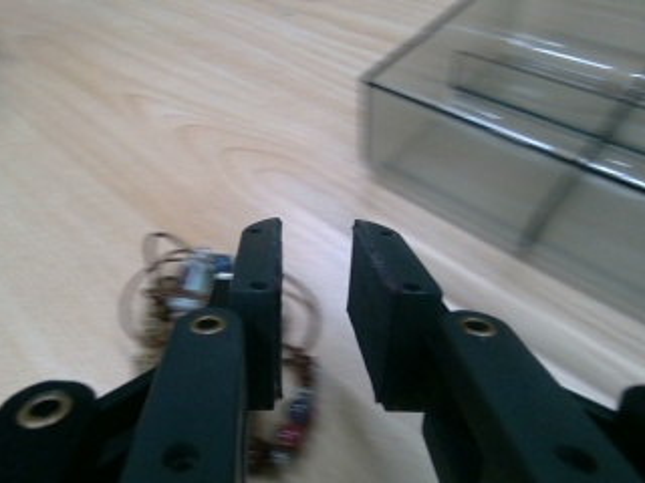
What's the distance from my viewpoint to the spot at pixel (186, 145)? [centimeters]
19.3 centimeters
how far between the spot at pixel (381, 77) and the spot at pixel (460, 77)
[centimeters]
4.0 centimeters
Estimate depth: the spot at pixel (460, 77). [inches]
8.2 inches
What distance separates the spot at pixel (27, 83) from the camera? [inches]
9.3 inches
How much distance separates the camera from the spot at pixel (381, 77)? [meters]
0.195 meters
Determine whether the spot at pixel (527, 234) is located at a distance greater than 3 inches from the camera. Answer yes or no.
yes
